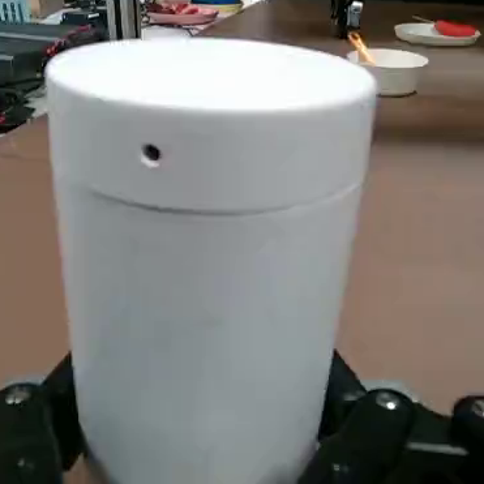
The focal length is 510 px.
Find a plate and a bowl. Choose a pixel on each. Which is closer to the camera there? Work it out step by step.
Plate: at (412, 33), depth ≈ 111.7 cm
Bowl: at (398, 69), depth ≈ 71.7 cm
Depths: 71.7 < 111.7
Closer to the camera: bowl
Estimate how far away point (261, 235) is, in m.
0.08
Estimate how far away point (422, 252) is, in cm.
38.5
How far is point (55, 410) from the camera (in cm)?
11.6
